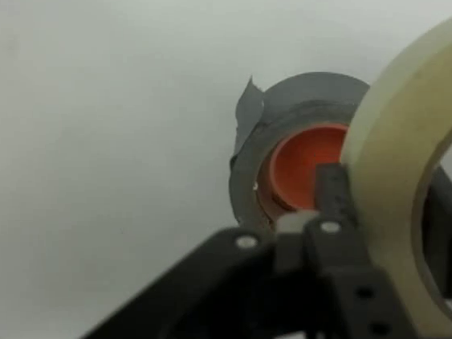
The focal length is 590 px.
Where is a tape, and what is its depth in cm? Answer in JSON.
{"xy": [315, 99], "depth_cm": 29.8}
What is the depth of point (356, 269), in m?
0.104
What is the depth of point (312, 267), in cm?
11.5
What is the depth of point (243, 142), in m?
0.305
